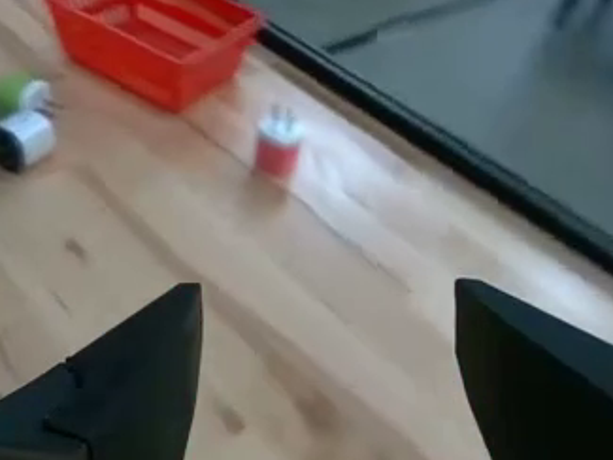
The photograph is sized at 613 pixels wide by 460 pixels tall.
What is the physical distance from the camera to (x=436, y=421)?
1.112ft

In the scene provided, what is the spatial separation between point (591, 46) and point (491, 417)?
10.124 ft

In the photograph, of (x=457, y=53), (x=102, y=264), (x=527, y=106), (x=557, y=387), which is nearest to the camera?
(x=557, y=387)

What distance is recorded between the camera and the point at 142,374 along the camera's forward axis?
0.240ft

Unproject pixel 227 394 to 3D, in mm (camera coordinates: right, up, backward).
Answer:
(-42, -87, -325)

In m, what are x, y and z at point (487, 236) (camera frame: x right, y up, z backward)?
(0.131, -0.004, -0.454)

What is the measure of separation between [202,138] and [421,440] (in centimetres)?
26.9

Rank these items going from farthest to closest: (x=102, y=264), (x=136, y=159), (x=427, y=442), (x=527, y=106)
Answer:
(x=527, y=106), (x=136, y=159), (x=102, y=264), (x=427, y=442)

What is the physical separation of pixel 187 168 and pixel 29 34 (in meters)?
0.221

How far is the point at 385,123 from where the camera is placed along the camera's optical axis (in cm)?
52.6

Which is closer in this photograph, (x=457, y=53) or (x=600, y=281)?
(x=600, y=281)

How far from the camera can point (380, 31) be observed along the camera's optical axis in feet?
8.283

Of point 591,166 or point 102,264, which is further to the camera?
point 591,166

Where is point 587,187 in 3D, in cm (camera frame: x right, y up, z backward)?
(90.5, 13.9, -201.2)

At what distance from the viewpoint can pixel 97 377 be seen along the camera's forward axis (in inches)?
2.78

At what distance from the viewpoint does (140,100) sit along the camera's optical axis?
492 millimetres

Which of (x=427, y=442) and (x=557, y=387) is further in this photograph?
(x=427, y=442)

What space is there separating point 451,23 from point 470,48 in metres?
0.202

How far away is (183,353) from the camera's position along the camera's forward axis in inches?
3.61

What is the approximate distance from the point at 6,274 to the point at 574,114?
2.351 metres

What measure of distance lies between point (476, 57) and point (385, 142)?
218.7cm

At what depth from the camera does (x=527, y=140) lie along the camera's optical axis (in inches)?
84.52

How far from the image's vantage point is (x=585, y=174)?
2.064 m
